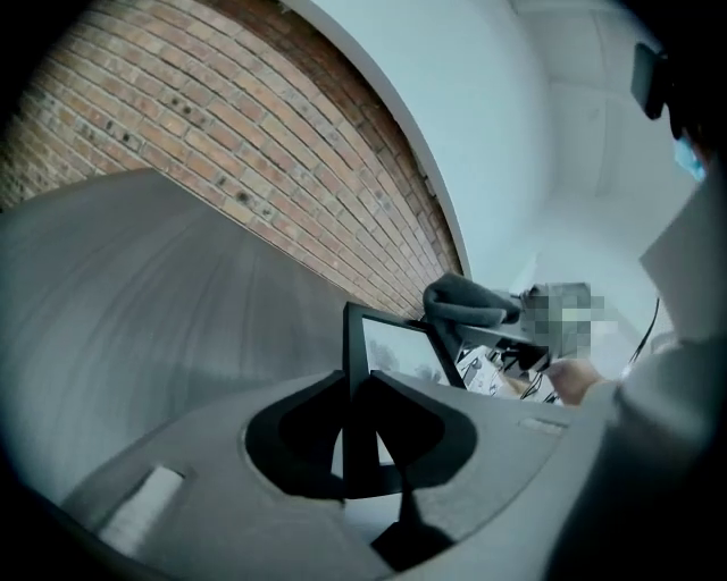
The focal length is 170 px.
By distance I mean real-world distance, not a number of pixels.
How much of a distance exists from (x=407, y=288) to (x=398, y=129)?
3.004 feet

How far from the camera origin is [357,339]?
13.8 cm

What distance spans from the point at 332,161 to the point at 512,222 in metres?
1.408

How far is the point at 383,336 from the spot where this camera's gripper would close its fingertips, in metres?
0.046

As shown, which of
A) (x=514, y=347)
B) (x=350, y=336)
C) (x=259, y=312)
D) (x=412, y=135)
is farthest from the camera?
(x=412, y=135)

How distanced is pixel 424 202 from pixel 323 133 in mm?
577

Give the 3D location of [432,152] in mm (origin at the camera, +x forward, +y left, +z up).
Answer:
(522, -265, 515)

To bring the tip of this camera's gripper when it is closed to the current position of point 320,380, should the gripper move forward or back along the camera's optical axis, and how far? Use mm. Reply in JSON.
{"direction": "back", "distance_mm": 19}

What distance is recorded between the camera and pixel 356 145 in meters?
0.534

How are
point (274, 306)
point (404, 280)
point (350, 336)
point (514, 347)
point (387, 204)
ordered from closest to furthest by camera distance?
1. point (350, 336)
2. point (514, 347)
3. point (274, 306)
4. point (387, 204)
5. point (404, 280)

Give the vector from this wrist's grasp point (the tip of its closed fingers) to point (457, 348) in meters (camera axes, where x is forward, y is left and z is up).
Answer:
(0.089, -0.115, -0.025)

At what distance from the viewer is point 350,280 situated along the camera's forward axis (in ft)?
2.980

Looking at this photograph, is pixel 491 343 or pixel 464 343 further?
pixel 464 343

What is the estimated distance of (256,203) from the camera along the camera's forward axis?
0.513 meters

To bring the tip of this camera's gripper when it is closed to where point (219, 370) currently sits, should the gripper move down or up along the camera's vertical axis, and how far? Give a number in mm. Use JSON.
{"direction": "down", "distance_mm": 57}

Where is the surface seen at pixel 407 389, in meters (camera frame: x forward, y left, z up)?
(0.081, -0.024, -0.053)

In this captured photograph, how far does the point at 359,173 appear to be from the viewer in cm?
60.3

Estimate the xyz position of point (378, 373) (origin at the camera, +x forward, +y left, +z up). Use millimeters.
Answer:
(102, -11, -54)

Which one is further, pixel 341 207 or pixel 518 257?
pixel 518 257

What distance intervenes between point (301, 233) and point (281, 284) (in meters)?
0.274

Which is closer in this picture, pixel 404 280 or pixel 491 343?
pixel 491 343

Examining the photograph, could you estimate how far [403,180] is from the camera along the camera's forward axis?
2.285 feet

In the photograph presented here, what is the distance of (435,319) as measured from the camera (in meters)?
0.205

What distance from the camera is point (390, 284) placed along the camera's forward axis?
106.0 centimetres

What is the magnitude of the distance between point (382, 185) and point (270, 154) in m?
0.450

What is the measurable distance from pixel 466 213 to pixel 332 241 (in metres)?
0.705

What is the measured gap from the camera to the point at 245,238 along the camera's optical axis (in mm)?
493
